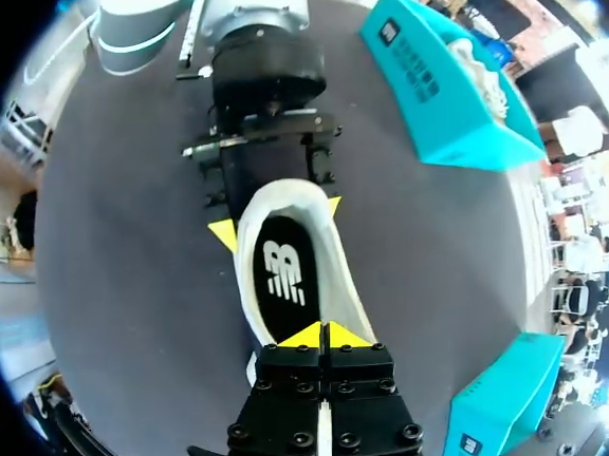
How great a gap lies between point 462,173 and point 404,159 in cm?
13.9

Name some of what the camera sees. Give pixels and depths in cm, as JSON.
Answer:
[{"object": "insole", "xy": [281, 272], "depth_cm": 18.7}]

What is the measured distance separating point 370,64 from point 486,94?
250mm

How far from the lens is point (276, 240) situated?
0.619 ft

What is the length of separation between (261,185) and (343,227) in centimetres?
10.2

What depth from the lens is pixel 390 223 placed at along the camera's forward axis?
262mm

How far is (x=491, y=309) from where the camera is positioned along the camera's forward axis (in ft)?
0.93

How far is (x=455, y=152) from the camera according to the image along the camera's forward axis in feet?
0.82

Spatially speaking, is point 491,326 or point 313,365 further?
point 491,326

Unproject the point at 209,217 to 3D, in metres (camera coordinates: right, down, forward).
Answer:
(-0.075, -0.009, 0.165)

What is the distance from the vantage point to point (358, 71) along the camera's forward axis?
0.31 meters

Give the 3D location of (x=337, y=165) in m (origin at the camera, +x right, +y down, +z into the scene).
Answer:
(0.039, -0.077, 0.261)

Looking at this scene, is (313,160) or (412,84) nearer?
(313,160)

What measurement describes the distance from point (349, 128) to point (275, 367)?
28.6cm

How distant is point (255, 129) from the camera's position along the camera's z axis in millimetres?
153

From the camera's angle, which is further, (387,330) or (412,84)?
(412,84)

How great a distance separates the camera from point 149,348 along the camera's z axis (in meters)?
0.18

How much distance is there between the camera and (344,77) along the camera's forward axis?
0.967 feet
